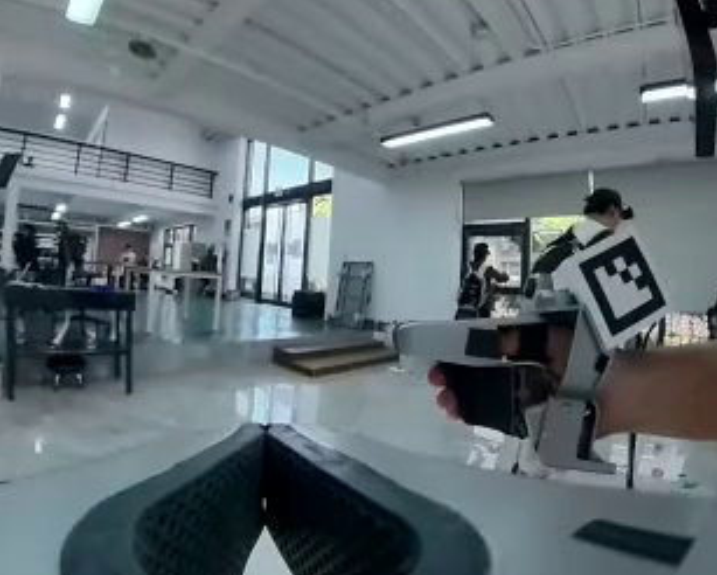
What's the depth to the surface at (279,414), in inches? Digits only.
107.5
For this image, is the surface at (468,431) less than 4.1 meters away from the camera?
Yes.
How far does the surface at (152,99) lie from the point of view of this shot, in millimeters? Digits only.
2679
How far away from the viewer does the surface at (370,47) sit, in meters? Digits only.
2.486
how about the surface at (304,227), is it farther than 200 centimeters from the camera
Yes.
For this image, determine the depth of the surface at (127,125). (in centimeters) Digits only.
443.2
